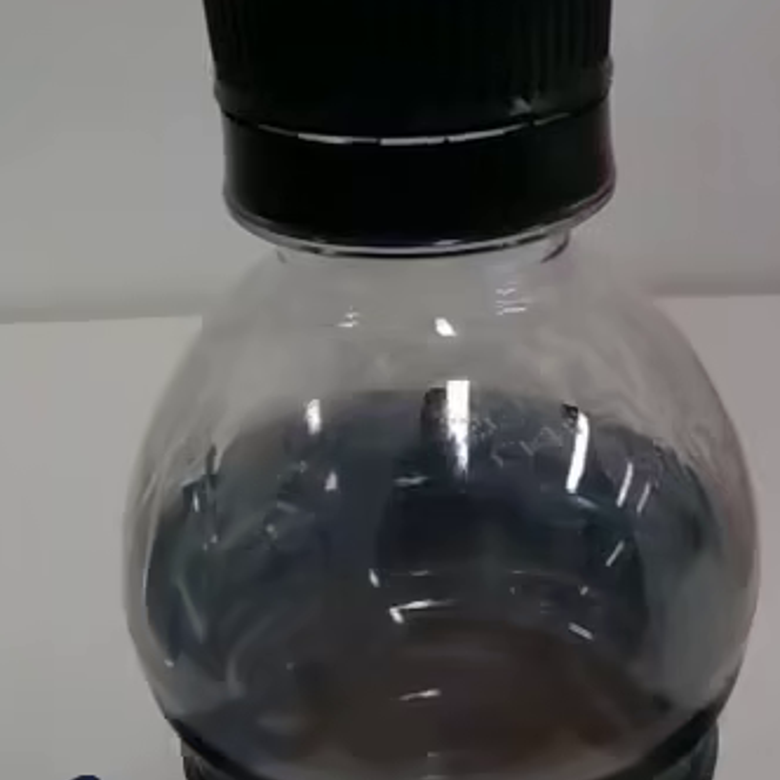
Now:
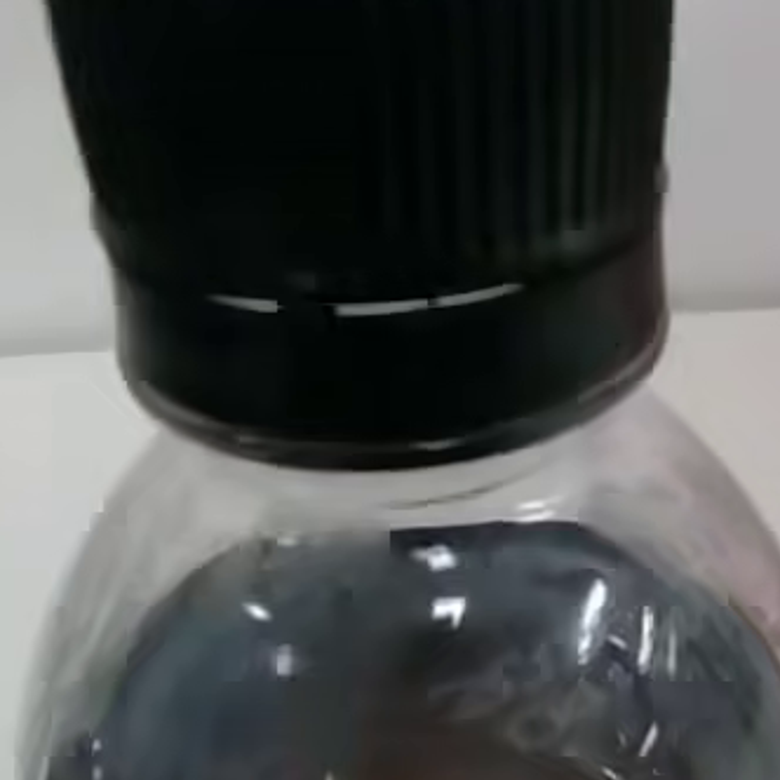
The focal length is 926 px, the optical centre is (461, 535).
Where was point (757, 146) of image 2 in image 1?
[771, 142]
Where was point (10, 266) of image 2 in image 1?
[62, 234]
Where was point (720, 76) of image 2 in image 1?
[739, 75]
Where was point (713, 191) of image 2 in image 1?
[728, 183]
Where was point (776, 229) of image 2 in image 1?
out of view
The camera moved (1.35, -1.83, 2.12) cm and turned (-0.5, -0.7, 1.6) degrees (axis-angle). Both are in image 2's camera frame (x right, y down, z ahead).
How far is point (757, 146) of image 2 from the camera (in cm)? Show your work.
Match in image 1: (771, 142)
Lens distortion: small
Without the rotation = (771, 142) rotated by (0.5, 0.7, -1.6) degrees = (774, 122)
Disparity in y = 122 - 146 = -24 px
Pixels from centre = 122 - 535 = -413 px
Depth = (focal length × move down - pixels from centre × move ahead) / disparity = (926 × (-1.83) - (-413) × 2.12) / (-24) = (-1694.58 - (-875.56)) / (-24) = -819.02 / (-24) = 34.1 cm
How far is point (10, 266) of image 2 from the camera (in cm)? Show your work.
Match in image 1: (62, 234)
Lens distortion: small
Without the rotation = (62, 234) rotated by (0.5, 0.7, -1.6) degrees = (66, 238)
Disparity in x = 66 - 10 = 56 px
Pixels from centre = 66 - 461 = -395 px
Depth = (focal length × move right - pixels from centre × move ahead) / disparity = (926 × 1.35 - (-395) × 2.12) / 56 = (1250.1 - (-837.4)) / 56 = 2087.5 / 56 = 37.3 cm
